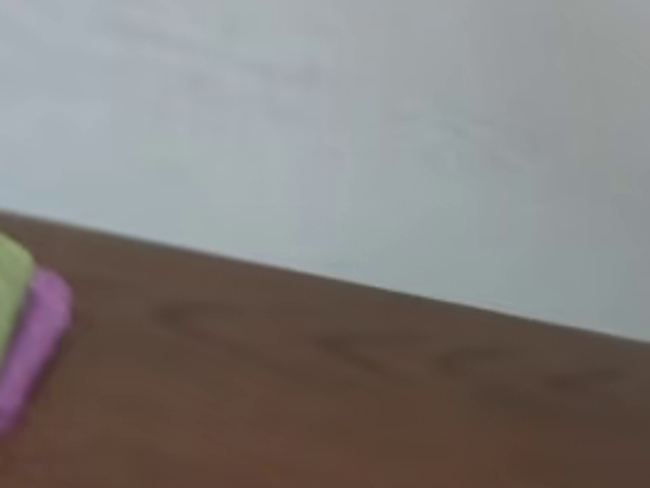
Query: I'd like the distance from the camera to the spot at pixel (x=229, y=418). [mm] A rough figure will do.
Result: ~472 millimetres
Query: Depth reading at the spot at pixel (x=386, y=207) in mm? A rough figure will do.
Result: ~691 millimetres
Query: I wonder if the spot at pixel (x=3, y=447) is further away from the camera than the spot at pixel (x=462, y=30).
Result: no
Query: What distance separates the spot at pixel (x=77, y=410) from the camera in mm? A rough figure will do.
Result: ~443 millimetres
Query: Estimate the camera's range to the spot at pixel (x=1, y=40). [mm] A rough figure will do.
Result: ~600 millimetres
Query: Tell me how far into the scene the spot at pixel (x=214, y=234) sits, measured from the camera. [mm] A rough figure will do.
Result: ~676 millimetres
